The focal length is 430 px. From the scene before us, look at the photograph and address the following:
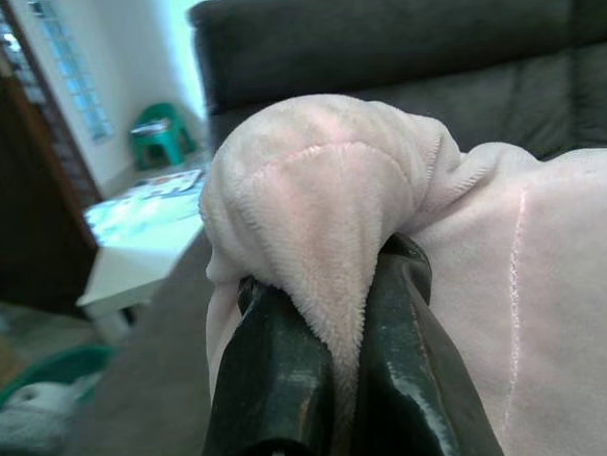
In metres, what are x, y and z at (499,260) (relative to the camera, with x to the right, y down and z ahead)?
(0.049, 0.008, 0.106)

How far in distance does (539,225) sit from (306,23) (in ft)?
2.456

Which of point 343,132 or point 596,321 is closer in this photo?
point 343,132

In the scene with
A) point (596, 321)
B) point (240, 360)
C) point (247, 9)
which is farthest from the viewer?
point (247, 9)

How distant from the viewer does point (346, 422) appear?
0.202ft

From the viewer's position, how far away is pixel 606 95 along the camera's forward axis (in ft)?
2.548

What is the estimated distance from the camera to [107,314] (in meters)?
1.071

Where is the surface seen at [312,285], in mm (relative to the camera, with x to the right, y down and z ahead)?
(1, 8, 60)

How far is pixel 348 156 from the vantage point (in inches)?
2.68

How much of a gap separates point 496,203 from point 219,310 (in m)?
0.079

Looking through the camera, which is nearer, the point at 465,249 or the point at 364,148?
the point at 364,148

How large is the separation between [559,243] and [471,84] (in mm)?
773

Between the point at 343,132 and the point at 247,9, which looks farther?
the point at 247,9

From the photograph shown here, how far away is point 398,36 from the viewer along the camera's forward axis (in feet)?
2.464

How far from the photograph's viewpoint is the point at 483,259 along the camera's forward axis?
10.6 centimetres

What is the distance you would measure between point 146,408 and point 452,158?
0.406 m

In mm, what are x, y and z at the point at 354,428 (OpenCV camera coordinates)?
(7, 29, 61)

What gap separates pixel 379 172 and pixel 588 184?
0.222 ft

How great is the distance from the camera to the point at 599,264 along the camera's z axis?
0.097 metres

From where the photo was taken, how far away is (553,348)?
95 mm

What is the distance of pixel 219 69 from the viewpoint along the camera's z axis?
31.30 inches

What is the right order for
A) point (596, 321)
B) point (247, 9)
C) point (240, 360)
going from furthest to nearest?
point (247, 9), point (596, 321), point (240, 360)
